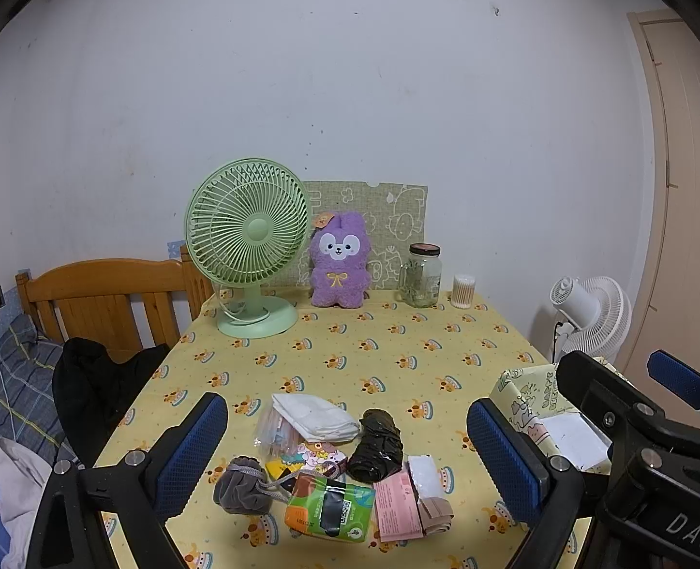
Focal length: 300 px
Query: How far does the camera sit from the green desk fan seen at (248, 245)?
A) 129.5 centimetres
B) 44.0 centimetres
C) 90.4 centimetres
D) 63.0 centimetres
Result: B) 44.0 centimetres
Query: Of the pink pack seen at (397, 506) and the white folded cloth seen at (316, 416), which has the smaller depth?
A) the pink pack
B) the white folded cloth
Result: A) the pink pack
Query: Tell which is farther away: the wooden chair seen at (111, 303) or the yellow table seen at (391, 346).
A) the wooden chair
B) the yellow table
Result: A) the wooden chair
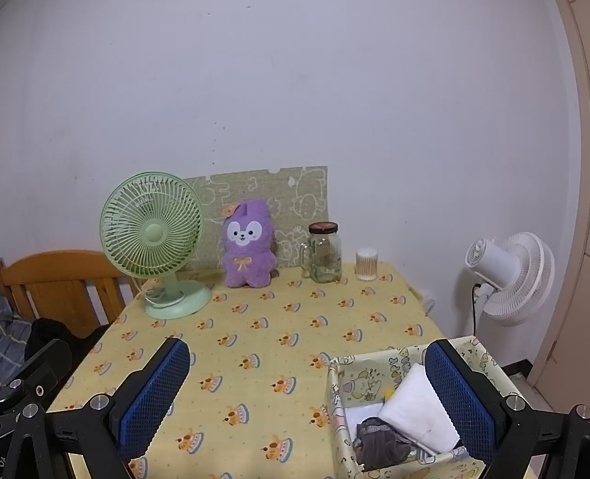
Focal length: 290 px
Query: How far does the camera sit from the purple plush bunny seen at (248, 246)?
A) 101.9 centimetres
B) 46.5 centimetres
C) 31.4 centimetres
D) 68.8 centimetres
Result: D) 68.8 centimetres
Query: Of the table seen at (263, 359) and the white folded cloth seen at (420, 410), which has the smaller depth?
A) the table
B) the white folded cloth
Result: B) the white folded cloth
Query: Tell which is farther away: the spot at pixel (490, 152) or the spot at pixel (130, 339).
A) the spot at pixel (130, 339)
B) the spot at pixel (490, 152)
Result: B) the spot at pixel (490, 152)
